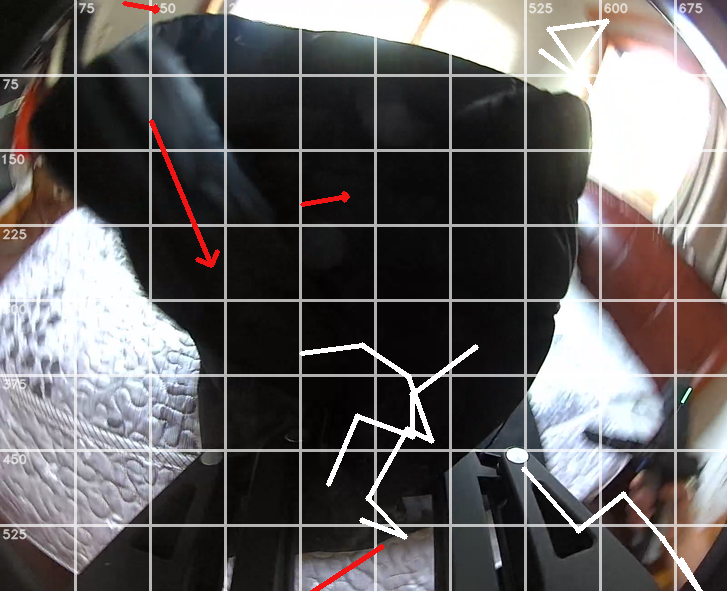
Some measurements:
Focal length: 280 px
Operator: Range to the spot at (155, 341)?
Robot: Roughly 24.8 cm.
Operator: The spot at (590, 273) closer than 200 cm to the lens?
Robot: Yep.
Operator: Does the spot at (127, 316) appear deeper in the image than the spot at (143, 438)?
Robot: Yep.
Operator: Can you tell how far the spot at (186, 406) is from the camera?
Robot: Roughly 21.5 cm.
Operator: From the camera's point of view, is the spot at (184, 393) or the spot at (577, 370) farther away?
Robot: The spot at (577, 370).
